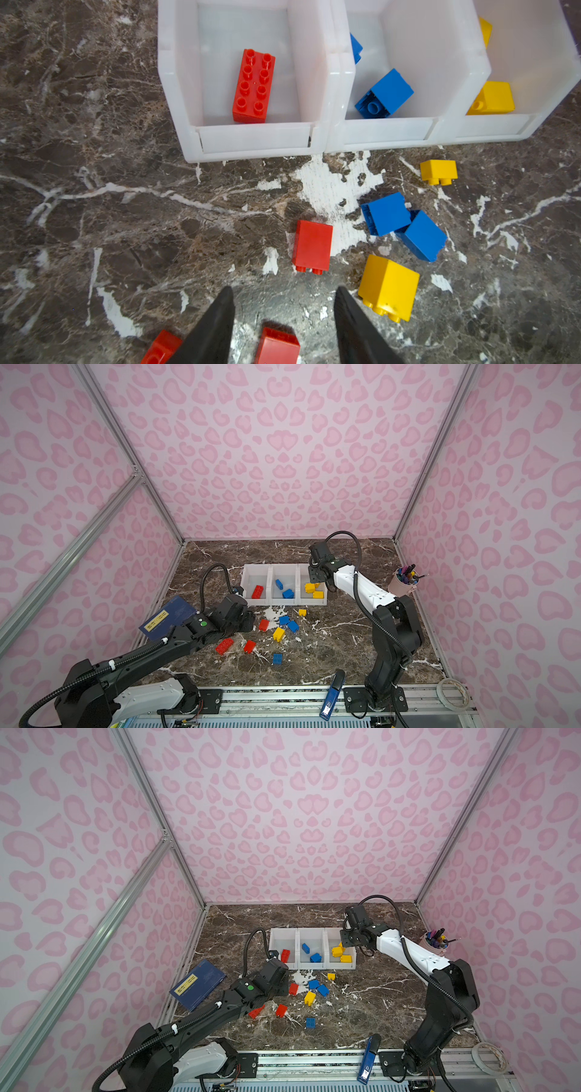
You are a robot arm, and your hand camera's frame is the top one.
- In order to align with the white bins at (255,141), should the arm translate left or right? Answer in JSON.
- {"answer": "left"}
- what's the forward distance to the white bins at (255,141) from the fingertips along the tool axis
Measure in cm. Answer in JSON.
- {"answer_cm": 10.4}
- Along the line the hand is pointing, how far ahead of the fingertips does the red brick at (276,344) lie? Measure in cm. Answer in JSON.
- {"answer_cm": 3.3}
